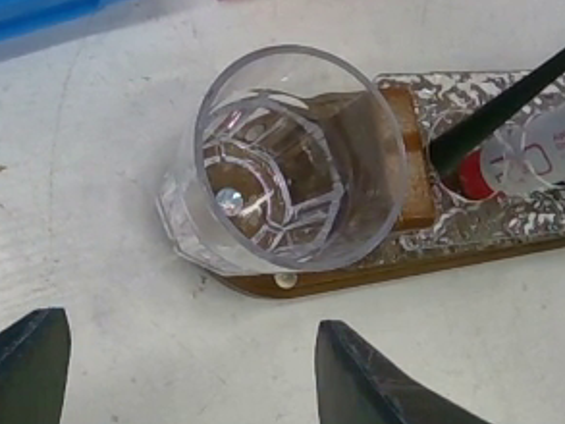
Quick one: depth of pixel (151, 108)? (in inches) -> 14.9 inches, roughly.
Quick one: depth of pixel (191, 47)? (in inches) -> 15.6 inches, roughly.
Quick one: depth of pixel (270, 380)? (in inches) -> 14.8 inches, roughly.
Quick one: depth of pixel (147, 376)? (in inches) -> 13.9 inches, roughly.
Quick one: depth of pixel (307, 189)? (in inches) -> 13.3 inches, roughly.
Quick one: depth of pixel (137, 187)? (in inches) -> 14.5 inches, roughly.
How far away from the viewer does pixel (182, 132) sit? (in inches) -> 15.1 inches, roughly.
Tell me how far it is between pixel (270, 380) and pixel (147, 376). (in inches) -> Close to 2.5 inches.
